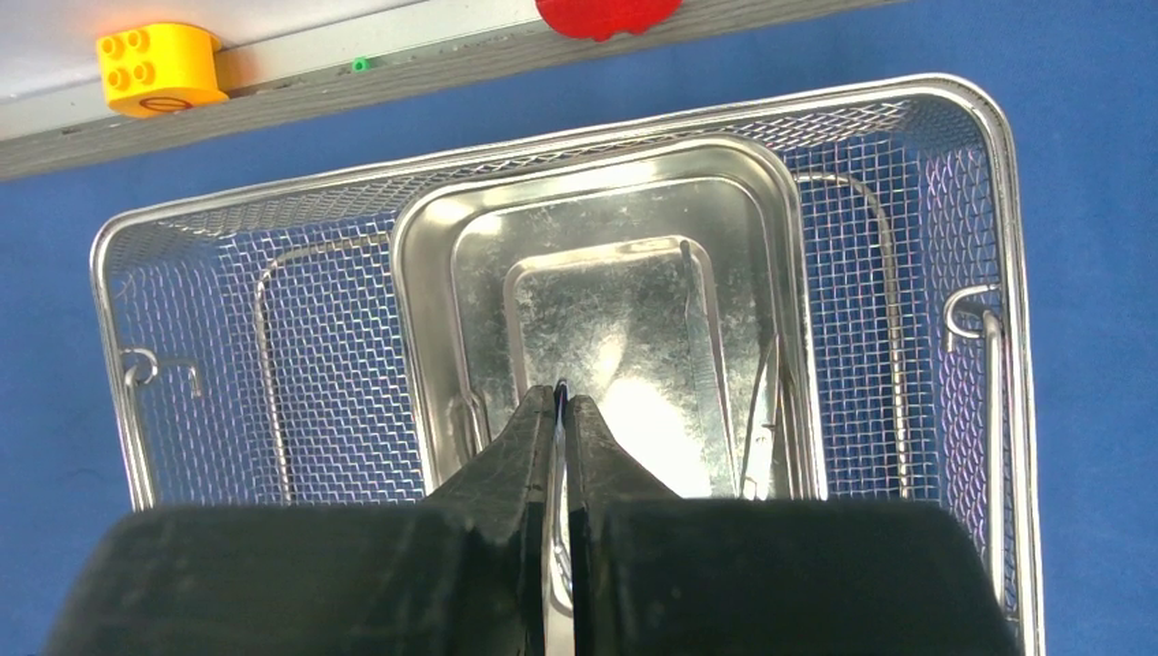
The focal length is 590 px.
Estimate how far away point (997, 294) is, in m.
0.182
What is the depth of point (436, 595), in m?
0.033
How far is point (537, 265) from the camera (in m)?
0.273
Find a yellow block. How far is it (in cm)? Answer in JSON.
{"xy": [159, 74], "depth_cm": 29.4}
